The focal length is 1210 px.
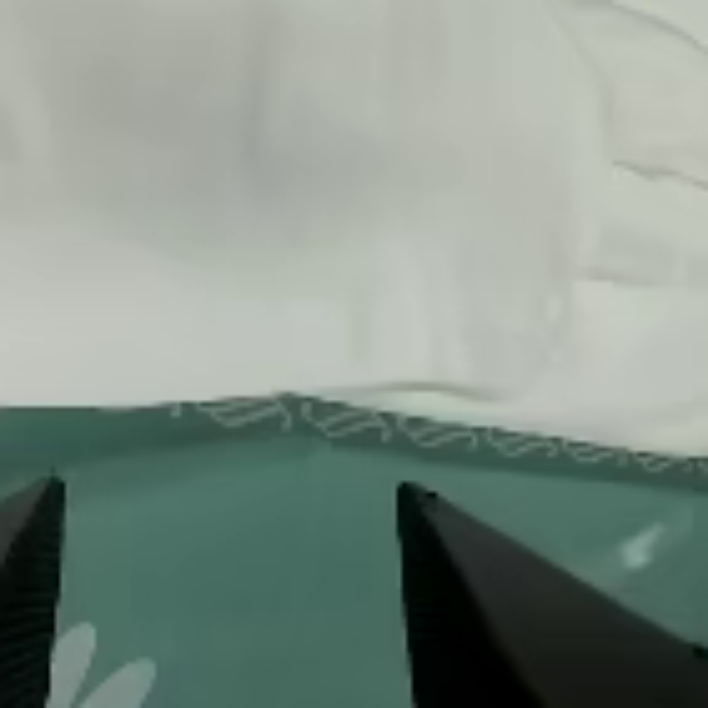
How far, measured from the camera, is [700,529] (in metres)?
0.45

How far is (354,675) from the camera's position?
0.35 m

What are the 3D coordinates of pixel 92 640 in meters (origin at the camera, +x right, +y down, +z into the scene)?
(-0.065, 0.072, 0.298)

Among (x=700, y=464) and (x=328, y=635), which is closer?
(x=328, y=635)

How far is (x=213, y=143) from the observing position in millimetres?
300

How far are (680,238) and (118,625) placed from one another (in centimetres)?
23.3

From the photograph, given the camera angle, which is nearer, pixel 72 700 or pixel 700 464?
pixel 72 700

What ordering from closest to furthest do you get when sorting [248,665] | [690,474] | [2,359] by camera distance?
1. [2,359]
2. [248,665]
3. [690,474]

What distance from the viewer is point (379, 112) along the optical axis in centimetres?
33.2

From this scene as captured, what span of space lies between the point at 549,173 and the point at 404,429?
0.304 ft

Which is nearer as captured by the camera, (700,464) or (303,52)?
(303,52)

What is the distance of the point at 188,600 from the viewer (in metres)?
0.32

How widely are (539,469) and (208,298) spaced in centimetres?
13.9

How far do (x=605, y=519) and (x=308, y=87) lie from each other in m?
0.19

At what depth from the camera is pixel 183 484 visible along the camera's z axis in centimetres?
30.9

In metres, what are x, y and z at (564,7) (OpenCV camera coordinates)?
(0.064, -0.105, 0.371)

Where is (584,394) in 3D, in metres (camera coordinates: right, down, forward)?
(0.075, 0.013, 0.401)

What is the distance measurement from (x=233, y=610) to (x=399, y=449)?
6.8 cm

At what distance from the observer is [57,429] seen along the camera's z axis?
0.933 feet

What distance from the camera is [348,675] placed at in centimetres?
35.3

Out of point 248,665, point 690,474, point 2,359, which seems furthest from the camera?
point 690,474

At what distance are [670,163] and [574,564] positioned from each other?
138 millimetres

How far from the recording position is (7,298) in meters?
0.27
